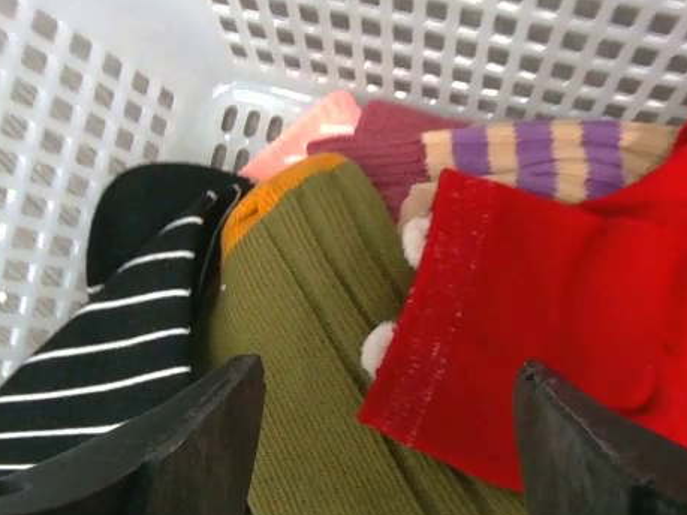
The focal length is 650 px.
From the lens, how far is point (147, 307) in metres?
0.192

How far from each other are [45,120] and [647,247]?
0.179m

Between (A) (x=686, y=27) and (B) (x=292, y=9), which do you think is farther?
(B) (x=292, y=9)

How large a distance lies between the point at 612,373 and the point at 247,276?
10.5 cm

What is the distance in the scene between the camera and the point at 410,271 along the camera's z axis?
0.572 feet

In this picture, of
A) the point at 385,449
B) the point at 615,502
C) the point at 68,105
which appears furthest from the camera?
the point at 68,105

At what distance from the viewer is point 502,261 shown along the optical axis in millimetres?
171

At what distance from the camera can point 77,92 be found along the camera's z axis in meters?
0.213

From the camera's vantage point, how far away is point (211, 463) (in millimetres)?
107

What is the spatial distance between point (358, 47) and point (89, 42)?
0.085 meters

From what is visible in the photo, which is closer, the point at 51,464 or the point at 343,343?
the point at 51,464

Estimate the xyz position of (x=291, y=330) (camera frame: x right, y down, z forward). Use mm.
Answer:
(-14, 21, 183)

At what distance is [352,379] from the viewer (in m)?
0.173

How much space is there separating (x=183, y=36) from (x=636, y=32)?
0.492ft

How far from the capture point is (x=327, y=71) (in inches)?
9.49

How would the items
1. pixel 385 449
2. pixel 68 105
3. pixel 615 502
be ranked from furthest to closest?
pixel 68 105 → pixel 385 449 → pixel 615 502

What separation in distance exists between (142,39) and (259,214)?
0.079m

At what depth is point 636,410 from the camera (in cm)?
16.7

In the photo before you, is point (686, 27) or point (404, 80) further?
point (404, 80)

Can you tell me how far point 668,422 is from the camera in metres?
0.168

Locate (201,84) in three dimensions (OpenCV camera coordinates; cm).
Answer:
(-5.4, -6.6, 25.6)

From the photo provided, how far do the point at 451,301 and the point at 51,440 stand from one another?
124mm

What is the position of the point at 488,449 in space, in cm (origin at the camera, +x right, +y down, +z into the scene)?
(3.7, 4.9, 15.9)
